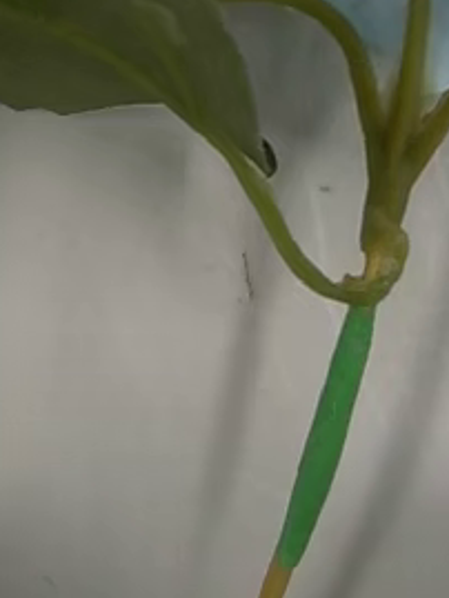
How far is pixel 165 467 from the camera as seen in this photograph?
13.4 cm

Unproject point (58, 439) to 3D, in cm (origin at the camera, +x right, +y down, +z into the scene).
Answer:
(-2.5, 2.1, 13.4)

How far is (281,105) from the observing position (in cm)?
12.2

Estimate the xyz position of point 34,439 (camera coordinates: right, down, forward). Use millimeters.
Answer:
(-29, 21, 135)

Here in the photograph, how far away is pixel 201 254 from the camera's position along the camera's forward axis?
12.8 centimetres

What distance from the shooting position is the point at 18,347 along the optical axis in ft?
0.43

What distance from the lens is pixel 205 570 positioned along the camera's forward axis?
136mm

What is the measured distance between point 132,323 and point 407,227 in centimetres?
4.2

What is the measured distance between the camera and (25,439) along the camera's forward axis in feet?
0.44

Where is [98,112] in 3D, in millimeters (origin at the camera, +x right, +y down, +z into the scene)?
(-18, -27, 125)

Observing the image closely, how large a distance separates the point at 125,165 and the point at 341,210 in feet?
0.10

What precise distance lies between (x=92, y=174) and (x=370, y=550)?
0.217 ft

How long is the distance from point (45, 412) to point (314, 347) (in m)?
0.04

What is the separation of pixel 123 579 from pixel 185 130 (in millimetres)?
67

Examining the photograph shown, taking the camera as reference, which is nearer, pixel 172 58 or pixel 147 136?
pixel 172 58

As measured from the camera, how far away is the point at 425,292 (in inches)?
4.96

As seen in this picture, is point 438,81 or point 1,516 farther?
point 1,516

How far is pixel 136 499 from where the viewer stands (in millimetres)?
135

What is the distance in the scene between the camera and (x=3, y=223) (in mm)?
129

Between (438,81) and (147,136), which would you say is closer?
(438,81)

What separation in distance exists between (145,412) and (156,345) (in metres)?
0.01
